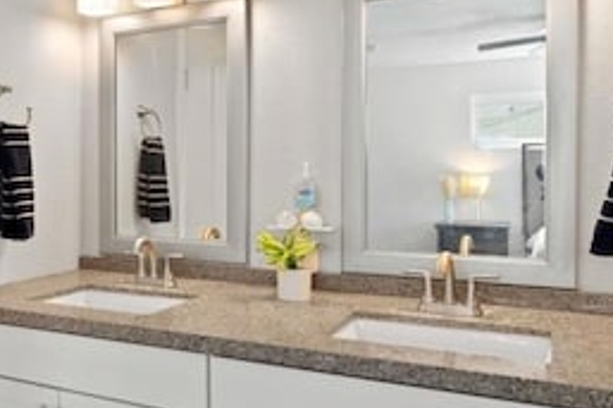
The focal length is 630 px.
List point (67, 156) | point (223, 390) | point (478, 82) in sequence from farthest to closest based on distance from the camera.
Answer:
point (67, 156)
point (478, 82)
point (223, 390)

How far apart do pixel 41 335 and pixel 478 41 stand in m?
1.49

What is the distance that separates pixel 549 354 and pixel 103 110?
5.62 ft

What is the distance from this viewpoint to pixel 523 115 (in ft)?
6.16

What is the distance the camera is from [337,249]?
208 centimetres

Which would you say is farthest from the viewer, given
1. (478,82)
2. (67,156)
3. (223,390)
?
(67,156)

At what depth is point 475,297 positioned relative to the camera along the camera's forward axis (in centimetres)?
190

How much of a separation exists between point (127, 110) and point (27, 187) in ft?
1.70

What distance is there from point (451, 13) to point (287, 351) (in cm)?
114

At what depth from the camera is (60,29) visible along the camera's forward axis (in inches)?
90.4

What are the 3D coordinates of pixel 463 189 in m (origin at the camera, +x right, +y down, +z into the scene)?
(0.44, -0.04, 1.94)

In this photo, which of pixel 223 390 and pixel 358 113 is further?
pixel 358 113

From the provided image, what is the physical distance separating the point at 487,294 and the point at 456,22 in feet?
2.61

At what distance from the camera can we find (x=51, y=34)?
7.38 feet

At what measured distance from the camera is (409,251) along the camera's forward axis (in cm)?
201

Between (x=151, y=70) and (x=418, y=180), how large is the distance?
1.06 metres

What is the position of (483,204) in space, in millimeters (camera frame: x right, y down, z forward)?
(487, -2, 1931)

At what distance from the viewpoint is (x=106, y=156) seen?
2.37 m

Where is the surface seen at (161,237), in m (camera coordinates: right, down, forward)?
(-0.56, 0.12, 2.30)

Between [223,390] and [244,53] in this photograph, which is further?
[244,53]

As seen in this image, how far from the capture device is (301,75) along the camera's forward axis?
2.12 metres

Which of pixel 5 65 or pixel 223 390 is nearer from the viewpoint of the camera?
pixel 223 390

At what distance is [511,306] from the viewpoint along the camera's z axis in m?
1.89
